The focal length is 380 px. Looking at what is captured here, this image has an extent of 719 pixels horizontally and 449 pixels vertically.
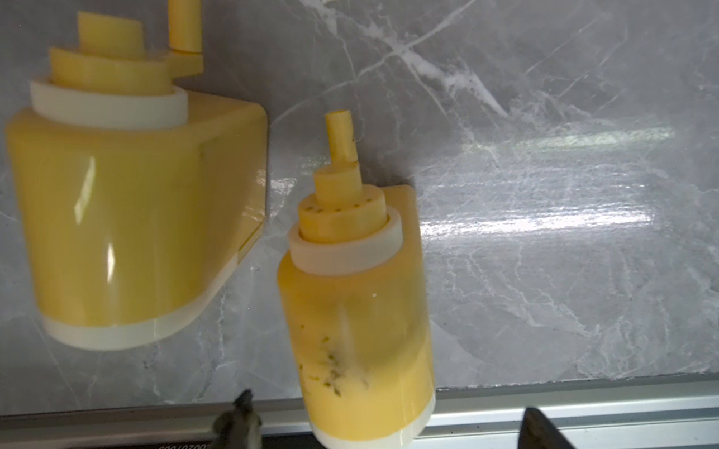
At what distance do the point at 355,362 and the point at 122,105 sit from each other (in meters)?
0.086

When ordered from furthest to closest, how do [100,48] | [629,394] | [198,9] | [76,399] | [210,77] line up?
1. [76,399]
2. [629,394]
3. [210,77]
4. [198,9]
5. [100,48]

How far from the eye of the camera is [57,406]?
255mm

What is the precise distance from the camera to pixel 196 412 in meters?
0.248

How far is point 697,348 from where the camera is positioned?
7.52 inches

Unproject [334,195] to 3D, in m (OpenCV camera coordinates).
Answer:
(-0.007, -0.008, 0.109)

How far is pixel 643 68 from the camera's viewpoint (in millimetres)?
143

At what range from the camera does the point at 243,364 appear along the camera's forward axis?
22.7 cm

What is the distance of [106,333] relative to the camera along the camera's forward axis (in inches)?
4.39

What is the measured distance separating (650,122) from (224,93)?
18.5 cm

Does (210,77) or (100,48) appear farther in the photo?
(210,77)

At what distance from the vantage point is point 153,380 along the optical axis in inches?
9.39

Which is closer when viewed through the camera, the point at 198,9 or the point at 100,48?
the point at 100,48

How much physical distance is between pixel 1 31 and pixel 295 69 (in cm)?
12.2

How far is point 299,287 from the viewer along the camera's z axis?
10.7cm

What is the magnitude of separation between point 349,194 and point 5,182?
188 mm

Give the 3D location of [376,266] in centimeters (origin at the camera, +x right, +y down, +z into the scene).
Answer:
(0.5, 1.1, 10.6)

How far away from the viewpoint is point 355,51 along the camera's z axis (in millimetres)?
154

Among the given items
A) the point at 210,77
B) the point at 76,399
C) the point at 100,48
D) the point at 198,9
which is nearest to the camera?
the point at 100,48

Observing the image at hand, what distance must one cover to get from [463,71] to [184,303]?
0.131m

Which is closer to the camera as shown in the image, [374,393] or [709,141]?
[374,393]

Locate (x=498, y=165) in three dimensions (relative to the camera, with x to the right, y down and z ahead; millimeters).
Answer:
(64, -25, 165)

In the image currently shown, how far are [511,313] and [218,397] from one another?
180 mm
